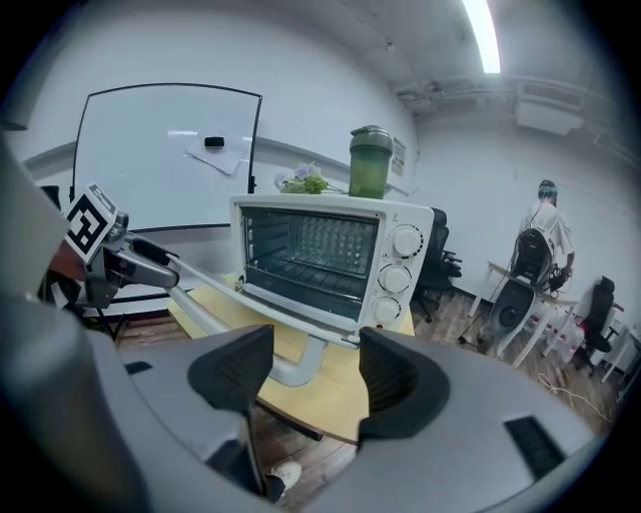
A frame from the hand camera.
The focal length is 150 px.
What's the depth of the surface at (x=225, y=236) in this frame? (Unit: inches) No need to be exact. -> about 44 in
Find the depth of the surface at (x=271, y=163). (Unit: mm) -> about 1169 mm
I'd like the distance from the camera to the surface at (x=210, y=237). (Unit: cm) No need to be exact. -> about 105 cm
